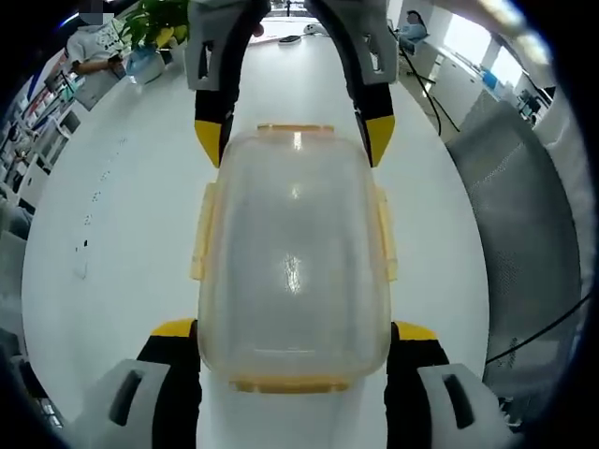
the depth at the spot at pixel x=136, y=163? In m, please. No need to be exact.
0.22 m.
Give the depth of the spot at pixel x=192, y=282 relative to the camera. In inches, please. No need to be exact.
6 in.
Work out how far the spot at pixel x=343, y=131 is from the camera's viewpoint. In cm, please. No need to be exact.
24 cm.
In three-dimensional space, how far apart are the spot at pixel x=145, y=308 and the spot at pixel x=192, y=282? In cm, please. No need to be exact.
7 cm.
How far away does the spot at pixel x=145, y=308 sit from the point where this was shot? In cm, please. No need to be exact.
15 cm.
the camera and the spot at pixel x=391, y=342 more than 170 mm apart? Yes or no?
No.
